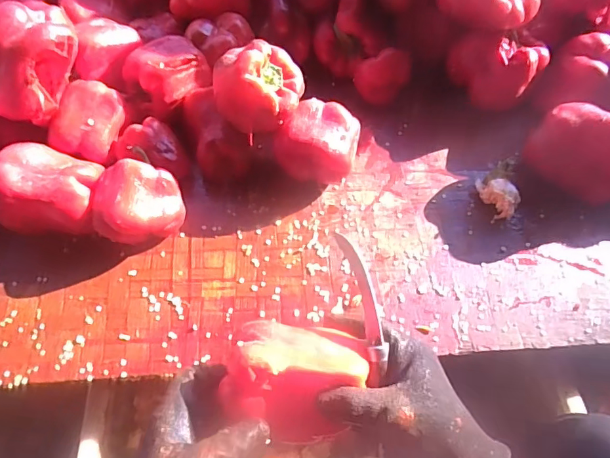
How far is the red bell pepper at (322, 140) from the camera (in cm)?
49.9
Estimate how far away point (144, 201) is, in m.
0.432
